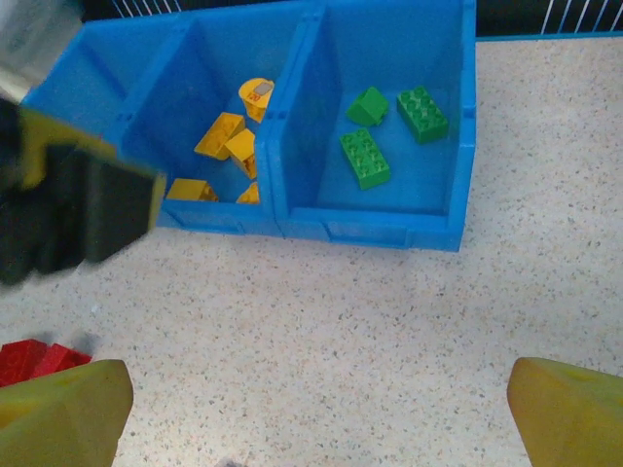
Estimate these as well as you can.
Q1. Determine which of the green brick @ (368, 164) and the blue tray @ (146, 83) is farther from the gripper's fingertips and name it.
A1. blue tray

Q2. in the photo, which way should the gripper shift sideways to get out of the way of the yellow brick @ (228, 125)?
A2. right

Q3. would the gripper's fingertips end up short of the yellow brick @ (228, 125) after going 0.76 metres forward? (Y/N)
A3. N

